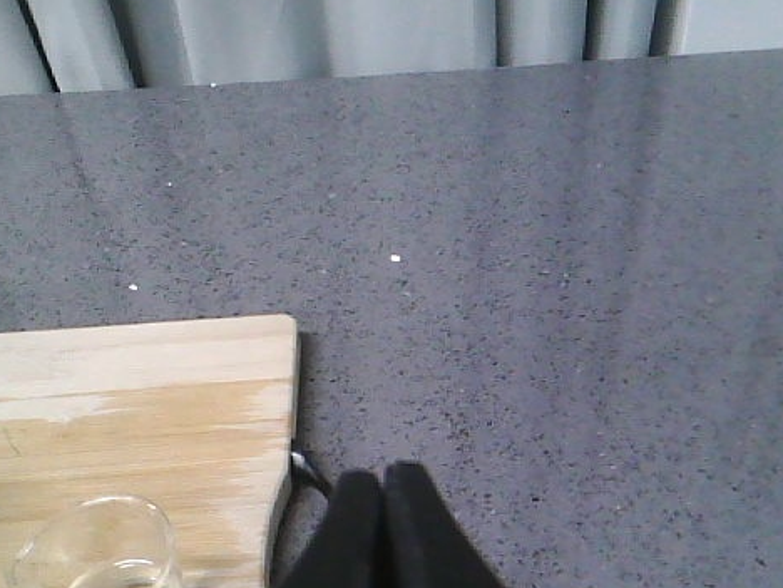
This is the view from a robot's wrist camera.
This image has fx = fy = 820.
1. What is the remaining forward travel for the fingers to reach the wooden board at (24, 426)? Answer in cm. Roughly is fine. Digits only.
24
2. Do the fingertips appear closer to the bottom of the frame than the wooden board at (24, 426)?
yes
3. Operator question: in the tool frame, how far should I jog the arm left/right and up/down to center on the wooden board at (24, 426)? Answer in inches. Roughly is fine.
left: 6 and down: 4
